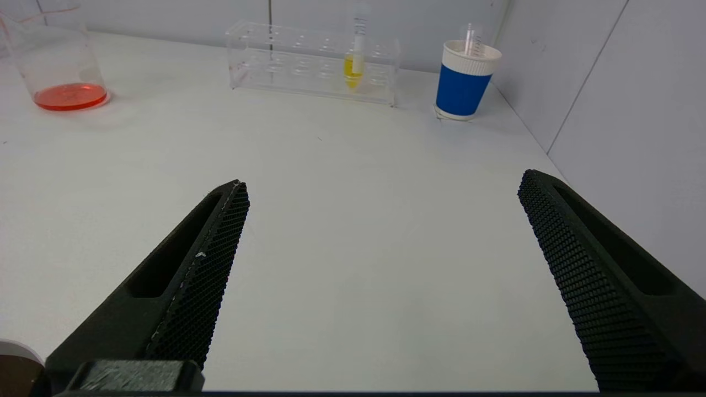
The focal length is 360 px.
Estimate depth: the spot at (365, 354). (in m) 0.225 m
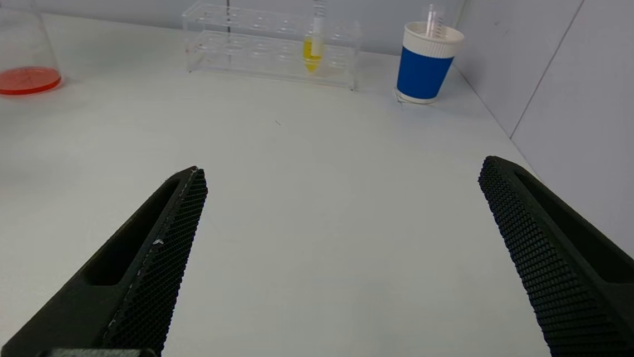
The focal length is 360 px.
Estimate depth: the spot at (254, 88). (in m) 0.489 m
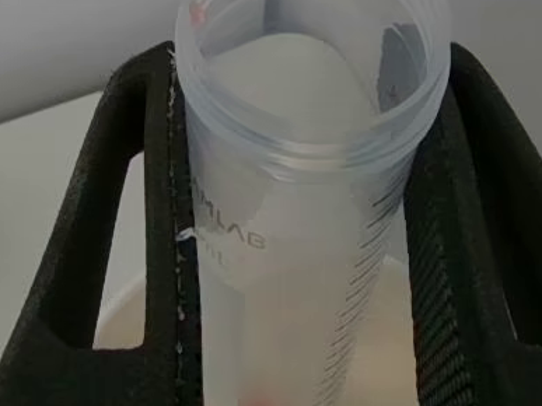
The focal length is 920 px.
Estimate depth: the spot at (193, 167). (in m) 0.117 m
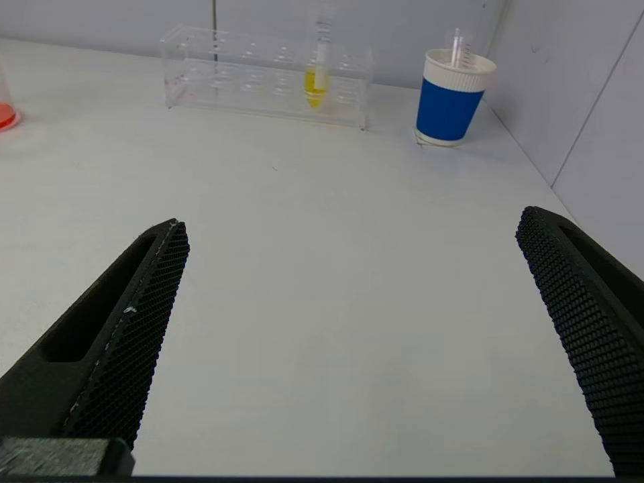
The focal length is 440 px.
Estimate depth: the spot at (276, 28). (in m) 0.632 m
